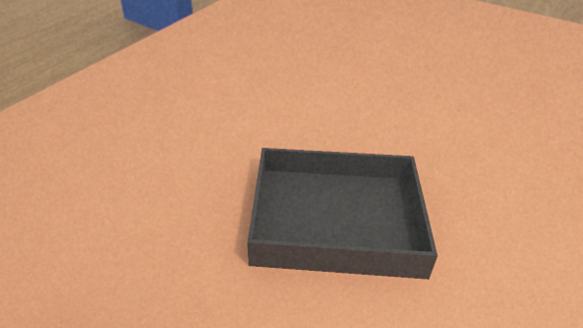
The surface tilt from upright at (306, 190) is 90 deg.
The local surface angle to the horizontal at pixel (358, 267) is 90 deg.
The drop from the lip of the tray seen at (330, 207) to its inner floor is 1.8cm.
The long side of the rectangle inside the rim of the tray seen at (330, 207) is 9.2cm.
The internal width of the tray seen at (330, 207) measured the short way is 7.1cm.
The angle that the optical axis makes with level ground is 43 deg.
